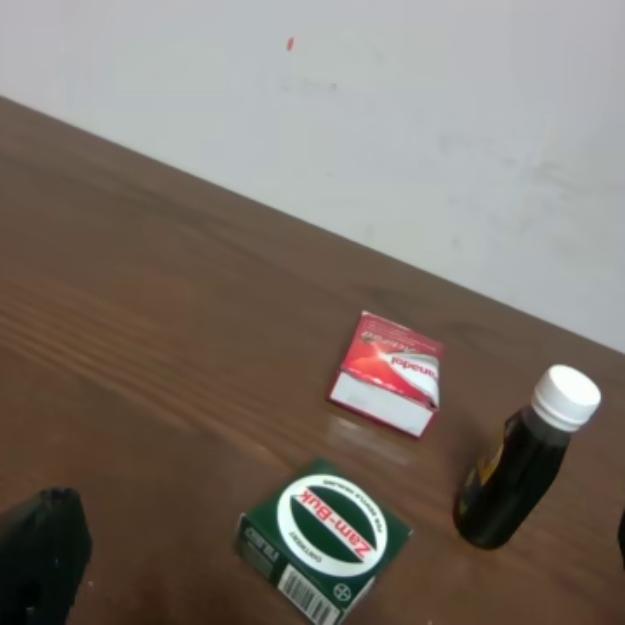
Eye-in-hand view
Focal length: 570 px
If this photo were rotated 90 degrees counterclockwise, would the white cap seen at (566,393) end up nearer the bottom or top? top
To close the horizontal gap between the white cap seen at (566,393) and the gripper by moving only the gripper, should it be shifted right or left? right
